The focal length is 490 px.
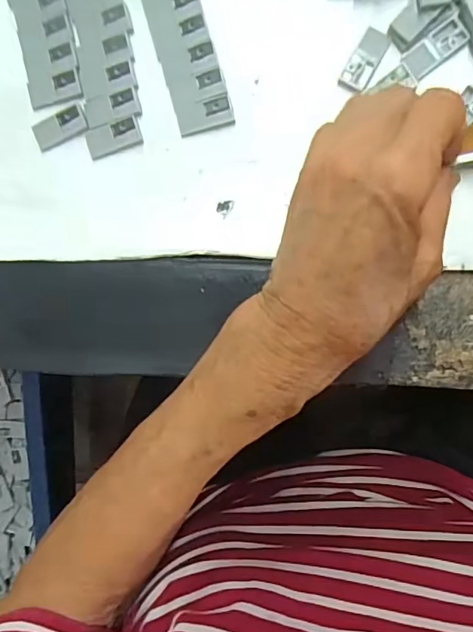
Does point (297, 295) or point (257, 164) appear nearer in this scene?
point (297, 295)

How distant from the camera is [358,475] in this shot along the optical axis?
29.8 centimetres

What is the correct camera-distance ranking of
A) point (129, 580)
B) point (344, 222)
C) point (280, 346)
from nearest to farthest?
point (344, 222)
point (280, 346)
point (129, 580)

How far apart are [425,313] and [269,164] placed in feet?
0.345

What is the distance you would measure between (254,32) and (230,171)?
0.218 ft

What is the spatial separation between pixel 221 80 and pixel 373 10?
7.8 cm

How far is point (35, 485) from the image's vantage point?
0.376 meters

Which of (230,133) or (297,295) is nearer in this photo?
(297,295)

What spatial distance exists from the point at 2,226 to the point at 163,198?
0.083 m

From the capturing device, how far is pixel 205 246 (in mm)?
231

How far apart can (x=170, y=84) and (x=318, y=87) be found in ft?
0.237

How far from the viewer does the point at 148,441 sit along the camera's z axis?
216 millimetres

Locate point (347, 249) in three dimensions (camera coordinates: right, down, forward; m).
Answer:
(0.038, -0.023, 0.168)

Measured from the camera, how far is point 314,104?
235mm

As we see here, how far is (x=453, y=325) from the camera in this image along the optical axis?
23.4 centimetres

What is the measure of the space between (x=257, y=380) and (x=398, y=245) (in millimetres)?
73

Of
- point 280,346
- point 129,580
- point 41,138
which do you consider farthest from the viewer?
point 41,138

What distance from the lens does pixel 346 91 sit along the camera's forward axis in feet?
0.760

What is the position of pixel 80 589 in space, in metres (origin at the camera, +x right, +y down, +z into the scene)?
(-0.070, 0.122, 0.218)

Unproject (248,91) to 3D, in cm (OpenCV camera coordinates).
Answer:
(0.6, -10.9, 23.7)

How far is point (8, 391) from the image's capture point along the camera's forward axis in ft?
1.311

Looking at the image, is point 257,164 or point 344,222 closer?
point 344,222

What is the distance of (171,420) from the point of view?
213mm
